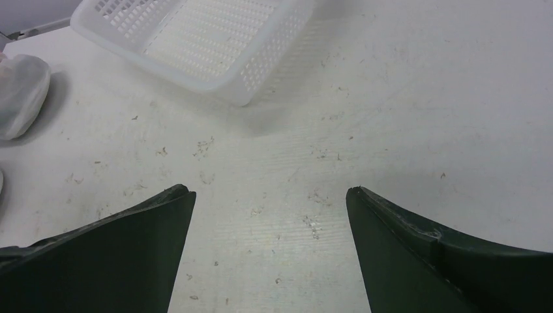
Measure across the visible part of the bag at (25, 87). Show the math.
Physical size: about 13.7 cm
Edges: (25, 55), (25, 132)
Size in the image = 132 - 55 = 77 px
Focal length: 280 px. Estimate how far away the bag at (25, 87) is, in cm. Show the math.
Depth = focal length * physical size / size in the image = 280 * 13.7 / 77 = 49.8 cm
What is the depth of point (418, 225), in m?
0.089
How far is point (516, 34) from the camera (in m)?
0.332
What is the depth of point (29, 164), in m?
0.501
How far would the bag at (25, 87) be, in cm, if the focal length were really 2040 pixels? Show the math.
Depth = focal length * physical size / size in the image = 2040 * 13.7 / 77 = 363.0 cm
